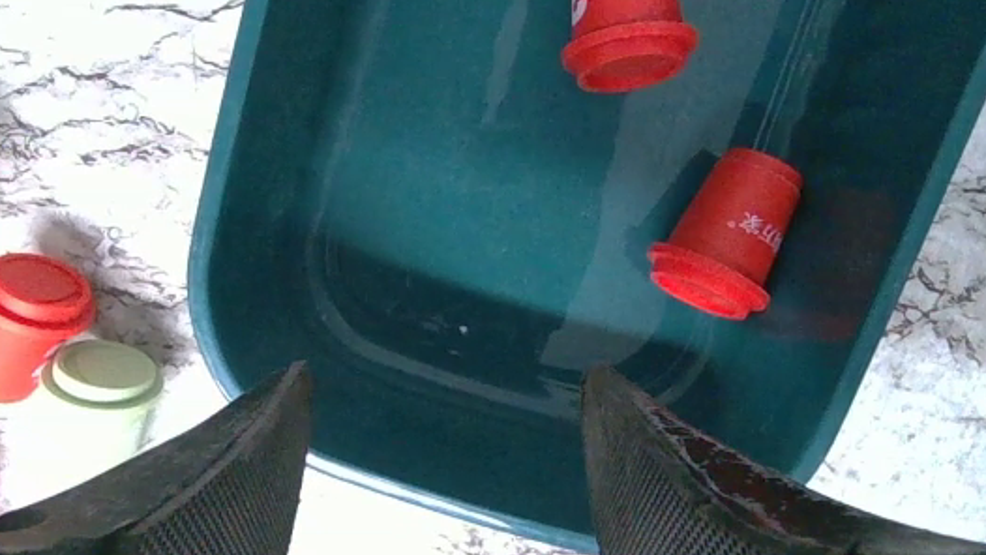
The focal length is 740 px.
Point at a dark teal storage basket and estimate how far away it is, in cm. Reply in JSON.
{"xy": [428, 218], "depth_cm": 23.5}
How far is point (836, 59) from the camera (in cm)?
21.4
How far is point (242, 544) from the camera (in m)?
0.101
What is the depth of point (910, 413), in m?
0.245
